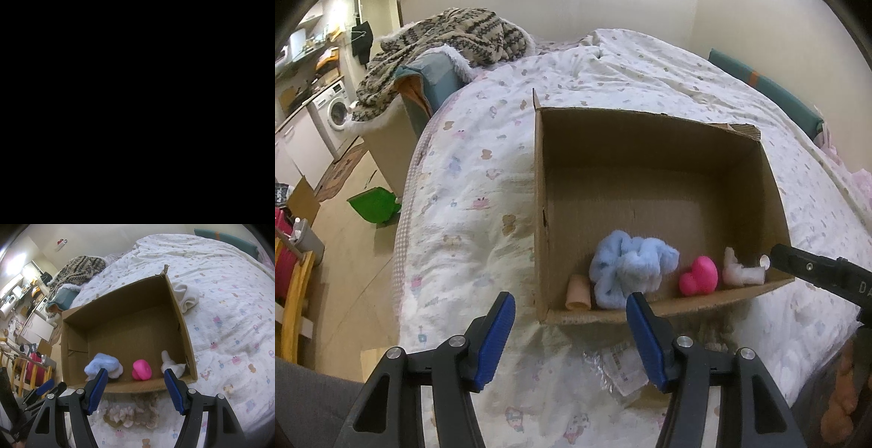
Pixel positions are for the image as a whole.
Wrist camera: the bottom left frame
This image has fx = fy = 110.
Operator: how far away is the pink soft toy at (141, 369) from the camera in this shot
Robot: That's 20.3 cm.
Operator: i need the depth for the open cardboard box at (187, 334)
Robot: Close to 13.1 cm.
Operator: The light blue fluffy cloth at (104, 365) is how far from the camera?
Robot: It's about 21.1 cm away.
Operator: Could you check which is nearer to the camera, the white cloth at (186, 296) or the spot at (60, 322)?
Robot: Pretty sure it's the white cloth at (186, 296).
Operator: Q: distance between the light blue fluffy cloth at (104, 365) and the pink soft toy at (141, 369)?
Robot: Looks like 7.7 cm.
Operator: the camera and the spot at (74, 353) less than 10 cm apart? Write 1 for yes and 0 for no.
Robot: 0
